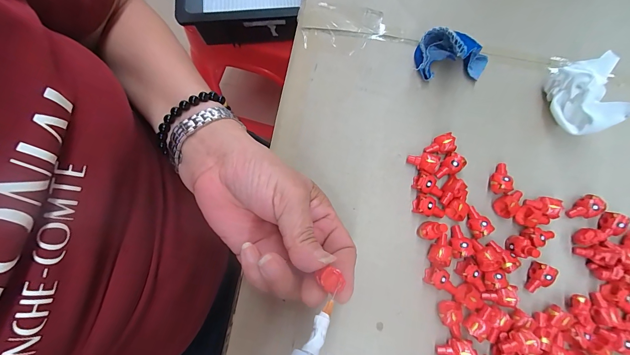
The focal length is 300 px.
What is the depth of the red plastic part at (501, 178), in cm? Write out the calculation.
Edge pixels: (501, 162), (501, 194)
Real span ≈ 2.6 cm
Span in pixels = 194 − 162 = 32 px
Distance = focal length × real span ÷ span in pixels = 300 × 2.6 ÷ 32 = 24.4 cm
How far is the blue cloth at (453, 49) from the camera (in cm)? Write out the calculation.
Edge pixels: (413, 57), (487, 57)
Real span ≈ 6.3 cm
Span in pixels = 487 − 413 = 74 px
Distance = focal length × real span ÷ span in pixels = 300 × 6.3 ÷ 74 = 25.5 cm
